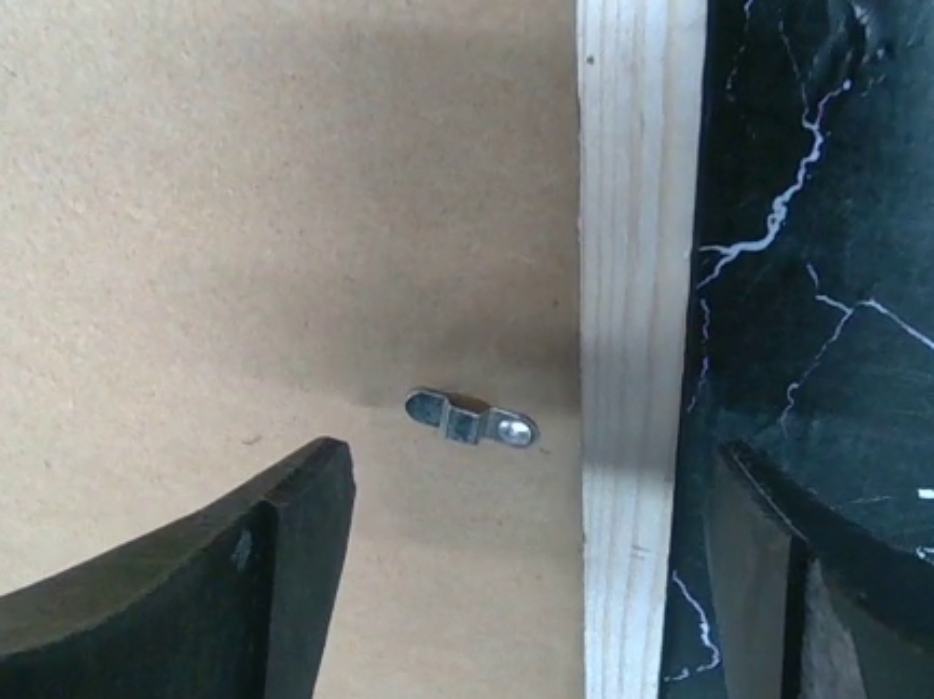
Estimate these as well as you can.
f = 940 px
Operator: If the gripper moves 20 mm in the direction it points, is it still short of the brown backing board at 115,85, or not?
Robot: yes
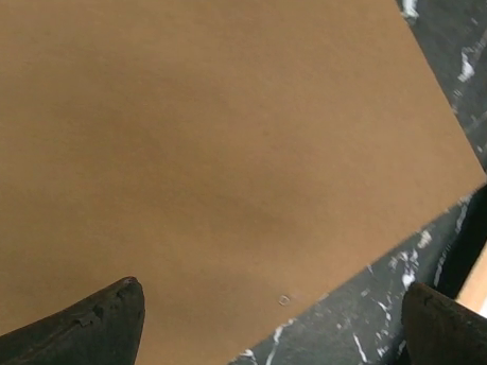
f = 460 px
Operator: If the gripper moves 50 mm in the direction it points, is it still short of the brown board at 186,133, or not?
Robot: yes
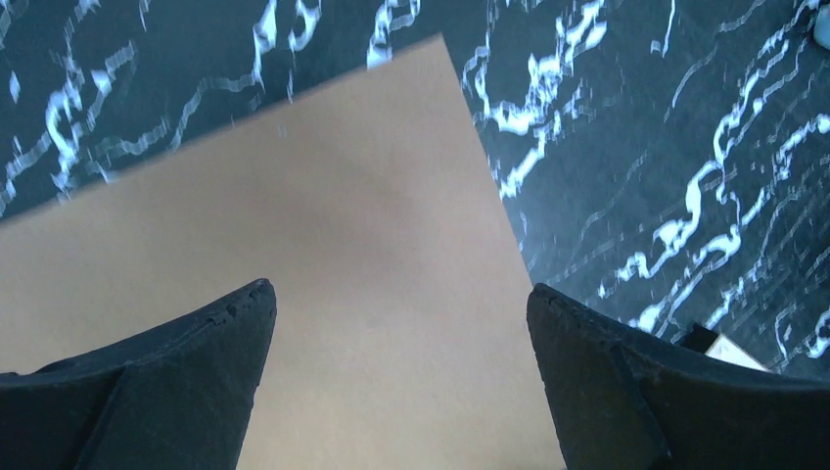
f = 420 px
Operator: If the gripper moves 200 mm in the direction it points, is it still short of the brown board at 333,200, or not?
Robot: no
